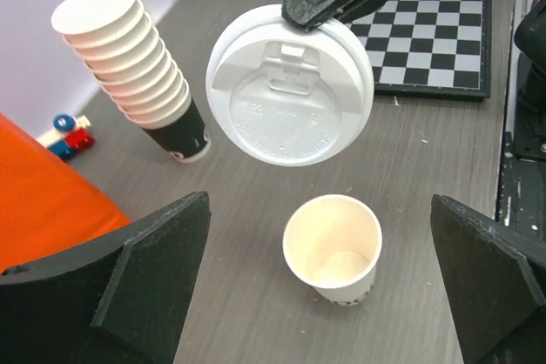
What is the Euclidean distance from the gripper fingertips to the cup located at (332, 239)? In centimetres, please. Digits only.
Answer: 27.4
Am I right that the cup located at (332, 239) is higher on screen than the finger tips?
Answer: no
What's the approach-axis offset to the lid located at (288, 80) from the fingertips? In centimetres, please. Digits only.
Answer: 6.4
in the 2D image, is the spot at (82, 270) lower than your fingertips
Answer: yes
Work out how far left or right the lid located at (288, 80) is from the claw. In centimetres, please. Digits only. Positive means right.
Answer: -1.5
